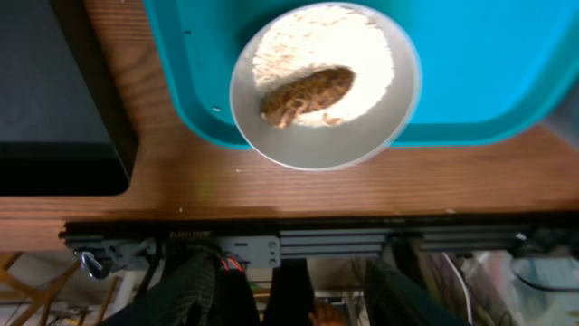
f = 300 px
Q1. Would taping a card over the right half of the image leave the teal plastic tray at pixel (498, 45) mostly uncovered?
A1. no

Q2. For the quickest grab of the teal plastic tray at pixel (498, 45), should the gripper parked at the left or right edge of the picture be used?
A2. right

